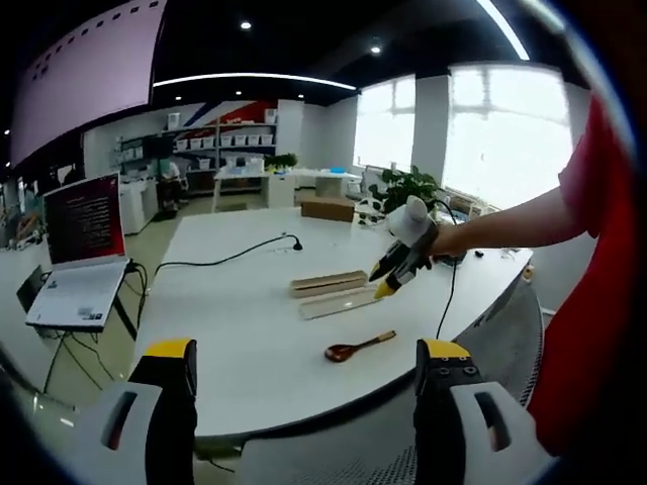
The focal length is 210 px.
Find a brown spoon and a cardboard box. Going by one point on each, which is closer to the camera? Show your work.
Brown spoon: pixel (340, 353), depth ≈ 38.6 cm
Cardboard box: pixel (319, 207), depth ≈ 119.2 cm
Depths: 38.6 < 119.2
Closer to the camera: brown spoon
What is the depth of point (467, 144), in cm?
203.0
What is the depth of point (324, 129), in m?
6.011
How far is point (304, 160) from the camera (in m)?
6.208
